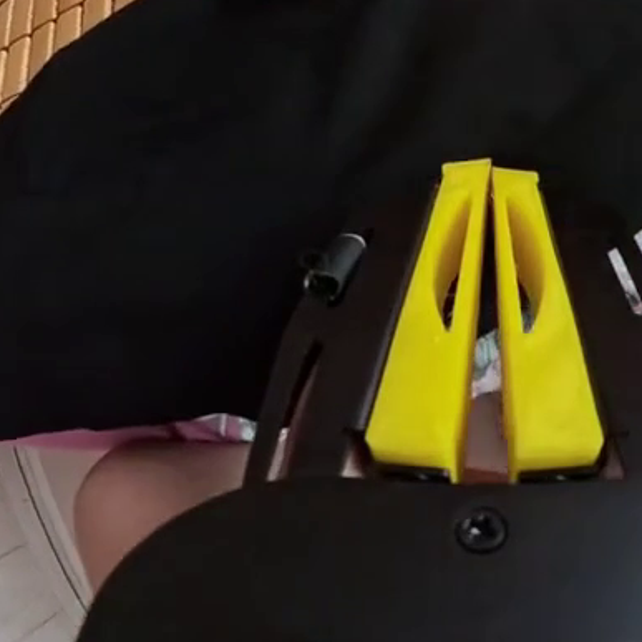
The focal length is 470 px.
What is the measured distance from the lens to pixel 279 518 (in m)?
0.063

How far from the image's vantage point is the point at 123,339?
0.203 m

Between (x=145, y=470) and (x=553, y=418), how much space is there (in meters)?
0.221

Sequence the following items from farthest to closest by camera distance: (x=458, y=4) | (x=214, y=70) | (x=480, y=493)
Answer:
1. (x=214, y=70)
2. (x=458, y=4)
3. (x=480, y=493)

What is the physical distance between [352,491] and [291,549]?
0.011 m

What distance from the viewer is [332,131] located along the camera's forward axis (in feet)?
0.531

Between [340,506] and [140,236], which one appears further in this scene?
[140,236]

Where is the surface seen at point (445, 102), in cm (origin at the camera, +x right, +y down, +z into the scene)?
(4.1, -7.6, 14.8)

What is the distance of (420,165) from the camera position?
155 mm

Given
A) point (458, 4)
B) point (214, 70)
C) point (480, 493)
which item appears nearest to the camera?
point (480, 493)

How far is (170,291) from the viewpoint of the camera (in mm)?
192

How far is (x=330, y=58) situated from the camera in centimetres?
15.7

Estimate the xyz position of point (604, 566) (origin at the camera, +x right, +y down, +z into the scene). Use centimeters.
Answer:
(2.9, 3.1, 4.6)

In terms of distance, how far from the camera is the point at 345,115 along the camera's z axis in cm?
15.9

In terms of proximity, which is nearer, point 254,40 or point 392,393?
point 392,393

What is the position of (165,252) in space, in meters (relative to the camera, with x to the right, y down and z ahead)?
(-0.063, -0.023, 0.190)

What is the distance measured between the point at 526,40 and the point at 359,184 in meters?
0.082

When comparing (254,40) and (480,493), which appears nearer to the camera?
(480,493)

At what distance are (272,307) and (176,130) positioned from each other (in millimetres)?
80

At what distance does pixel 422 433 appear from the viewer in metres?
0.071

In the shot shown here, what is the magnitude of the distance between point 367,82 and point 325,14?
34 millimetres

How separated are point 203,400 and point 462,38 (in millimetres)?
175

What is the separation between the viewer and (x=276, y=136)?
169mm
